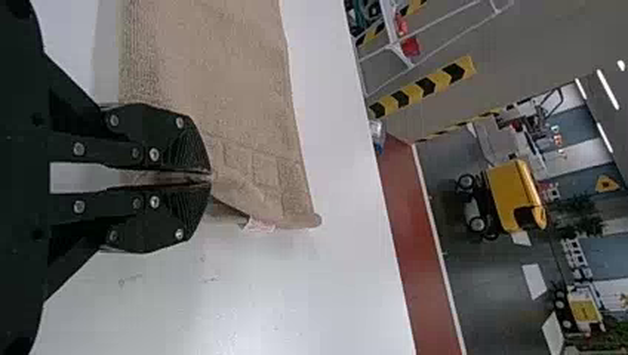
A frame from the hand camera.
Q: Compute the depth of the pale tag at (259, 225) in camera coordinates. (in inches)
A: About 10.0 in.
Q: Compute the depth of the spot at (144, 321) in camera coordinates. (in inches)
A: About 7.0 in.
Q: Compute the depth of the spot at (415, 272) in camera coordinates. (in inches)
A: About 90.0 in.
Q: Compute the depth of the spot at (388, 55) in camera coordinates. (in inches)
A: About 91.8 in.
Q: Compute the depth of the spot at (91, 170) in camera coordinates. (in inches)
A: About 7.2 in.
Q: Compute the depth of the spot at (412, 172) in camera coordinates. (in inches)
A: About 113.7 in.
